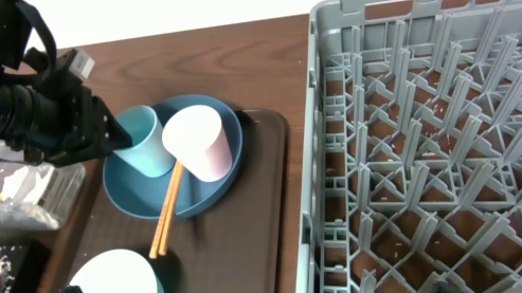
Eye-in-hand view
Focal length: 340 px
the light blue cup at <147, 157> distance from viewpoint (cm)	45.2
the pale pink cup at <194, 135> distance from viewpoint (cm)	42.7
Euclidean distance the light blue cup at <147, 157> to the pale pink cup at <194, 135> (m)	0.074
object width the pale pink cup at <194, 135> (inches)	2.7
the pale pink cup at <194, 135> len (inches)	3.8
